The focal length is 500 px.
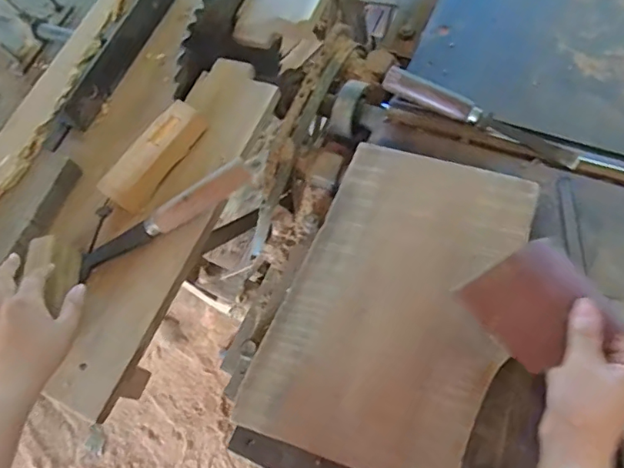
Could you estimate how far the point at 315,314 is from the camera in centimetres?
56.3

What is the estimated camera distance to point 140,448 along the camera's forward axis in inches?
52.17

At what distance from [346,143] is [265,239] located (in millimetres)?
183

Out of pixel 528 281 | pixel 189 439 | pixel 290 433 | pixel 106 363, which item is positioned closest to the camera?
pixel 528 281

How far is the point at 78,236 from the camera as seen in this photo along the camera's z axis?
63.8 cm

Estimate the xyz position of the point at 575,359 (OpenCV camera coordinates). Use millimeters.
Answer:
(194, 93, 358)

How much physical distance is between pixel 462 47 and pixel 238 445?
0.591 m

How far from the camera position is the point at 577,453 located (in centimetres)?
33.0

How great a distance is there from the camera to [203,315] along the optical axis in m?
1.292

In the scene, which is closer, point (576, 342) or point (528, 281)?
point (576, 342)

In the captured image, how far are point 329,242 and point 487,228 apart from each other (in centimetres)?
18.2

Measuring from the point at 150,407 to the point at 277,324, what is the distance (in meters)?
0.937

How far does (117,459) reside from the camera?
1328mm

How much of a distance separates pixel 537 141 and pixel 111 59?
0.580 m

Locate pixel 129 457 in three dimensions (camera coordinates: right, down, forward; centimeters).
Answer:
(-48.0, 59.0, 132.6)

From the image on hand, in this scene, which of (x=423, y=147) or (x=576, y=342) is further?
(x=423, y=147)

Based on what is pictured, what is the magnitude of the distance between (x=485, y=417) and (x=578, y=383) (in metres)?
0.189

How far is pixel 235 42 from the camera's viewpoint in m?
0.758

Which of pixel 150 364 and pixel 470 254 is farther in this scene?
pixel 150 364

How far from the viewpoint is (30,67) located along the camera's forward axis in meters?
0.790

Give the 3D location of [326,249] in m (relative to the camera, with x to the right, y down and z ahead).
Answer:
(0.018, 0.018, 0.590)

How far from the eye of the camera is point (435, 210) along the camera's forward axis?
0.565 metres

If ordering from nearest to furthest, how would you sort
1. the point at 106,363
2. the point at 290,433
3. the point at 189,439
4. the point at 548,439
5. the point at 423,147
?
the point at 548,439 → the point at 290,433 → the point at 106,363 → the point at 423,147 → the point at 189,439
